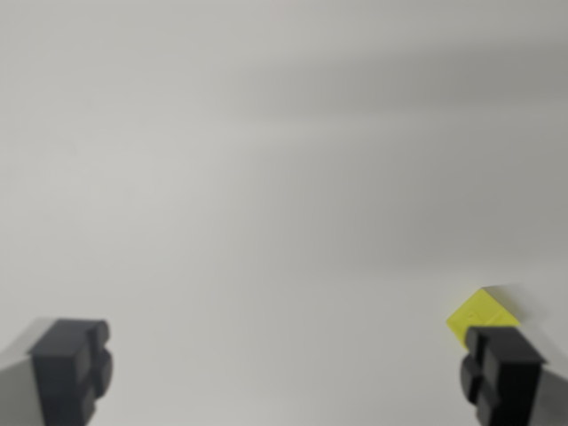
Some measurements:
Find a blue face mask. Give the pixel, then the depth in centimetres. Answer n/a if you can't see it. n/a
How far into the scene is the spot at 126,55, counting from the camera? Somewhere near 43.2 cm.
